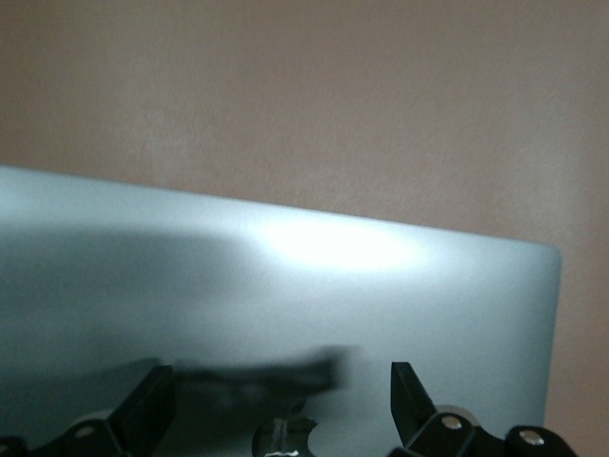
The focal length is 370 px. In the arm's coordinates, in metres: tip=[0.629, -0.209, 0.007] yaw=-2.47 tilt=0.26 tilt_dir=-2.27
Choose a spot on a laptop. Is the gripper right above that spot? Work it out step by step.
Laptop: at (282, 307)
Going straight down, the gripper lands at: (281, 366)
Gap right in the image ≈ 0.001 m
Gap up in the image ≈ 0.027 m
Image right, in the arm's axes = (cos(yaw), sin(yaw)) = (cos(-2.47), sin(-2.47)) = (-0.783, -0.622)
Image up, in the arm's axes = (-sin(yaw), cos(yaw)) = (0.622, -0.783)
Move = gap right · image right + gap up · image up = 0.001 · (-0.783, -0.622) + 0.027 · (0.622, -0.783) = (0.016, -0.022) m
Goal = tip + move = (0.629, -0.209) + (0.016, -0.022) = (0.645, -0.231) m
Distance to move = √(0.016² + (-0.022)²) = 0.027 m
Lined up (within 0.02 m)? 0.027 ≥ 0.02, so no
